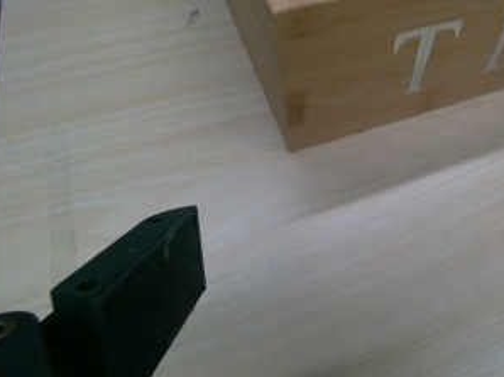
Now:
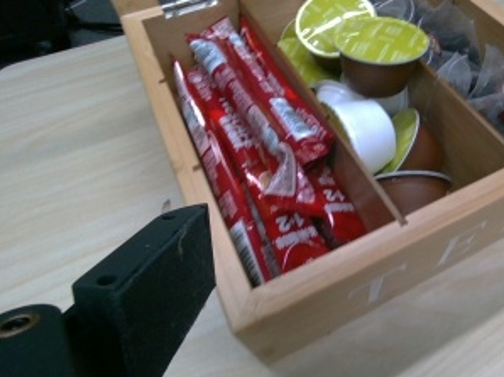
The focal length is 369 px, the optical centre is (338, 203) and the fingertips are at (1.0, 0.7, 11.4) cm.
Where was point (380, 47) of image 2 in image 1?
out of view
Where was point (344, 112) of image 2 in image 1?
out of view
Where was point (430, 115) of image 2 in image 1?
out of view
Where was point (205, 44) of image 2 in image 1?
out of view
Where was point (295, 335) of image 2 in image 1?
[328, 98]
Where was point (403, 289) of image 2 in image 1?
[443, 102]
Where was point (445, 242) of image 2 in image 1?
out of view
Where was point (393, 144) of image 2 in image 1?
out of view
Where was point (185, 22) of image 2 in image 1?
out of view
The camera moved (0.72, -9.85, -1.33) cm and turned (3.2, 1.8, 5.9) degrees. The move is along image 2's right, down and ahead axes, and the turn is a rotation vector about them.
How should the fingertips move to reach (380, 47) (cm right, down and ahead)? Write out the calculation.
In image 1: out of view, so can't triangulate
Depth ~ 19.6 cm
Right of the camera = (x - centre x) * depth / focal length = (380 - 338) * 19.6 / 369 = 2.2 cm
Down from the camera = (y - centre y) * depth / focal length = (47 - 203) * 19.6 / 369 = -8.3 cm
From the fingertips = (right, down, depth) - fingertips = (2.2, -8.3, 19.6) - (1.0, 0.7, 11.4) = (1.2, -9.0, 8.2) cm
Between the fingers? no
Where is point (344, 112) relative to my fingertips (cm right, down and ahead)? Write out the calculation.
In image 1: out of view, so can't triangulate
Depth ~ 19.1 cm
Right of the camera = (x - centre x) * depth / focal length = (344 - 338) * 19.1 / 369 = 0.3 cm
Down from the camera = (y - centre y) * depth / focal length = (112 - 203) * 19.1 / 369 = -4.7 cm
From the fingertips = (right, down, depth) - fingertips = (0.3, -4.7, 19.1) - (1.0, 0.7, 11.4) = (-0.7, -5.4, 7.7) cm
Between the fingers? no
